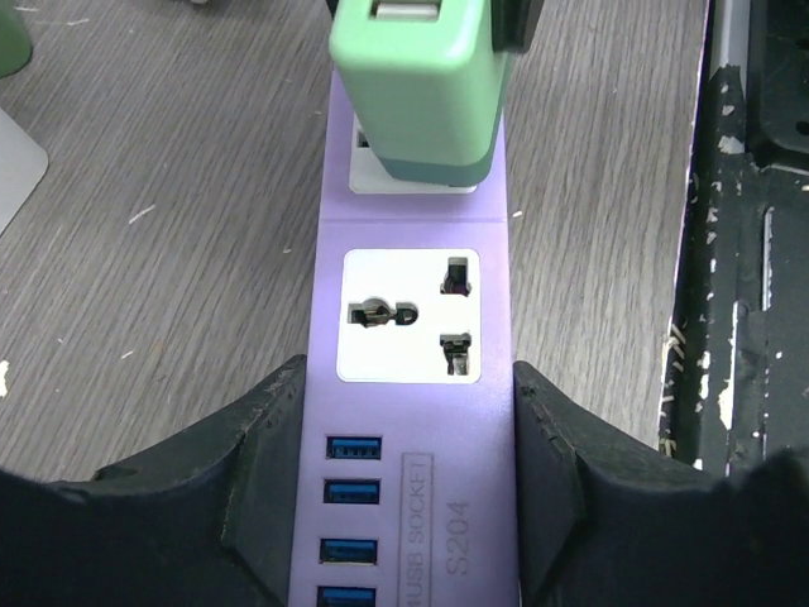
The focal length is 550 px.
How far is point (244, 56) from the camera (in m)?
0.21
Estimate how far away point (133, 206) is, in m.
0.18
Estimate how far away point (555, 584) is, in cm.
9.5
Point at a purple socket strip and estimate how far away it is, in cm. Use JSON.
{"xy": [440, 521], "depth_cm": 11.7}
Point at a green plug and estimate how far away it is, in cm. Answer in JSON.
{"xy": [421, 66], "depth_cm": 9.1}
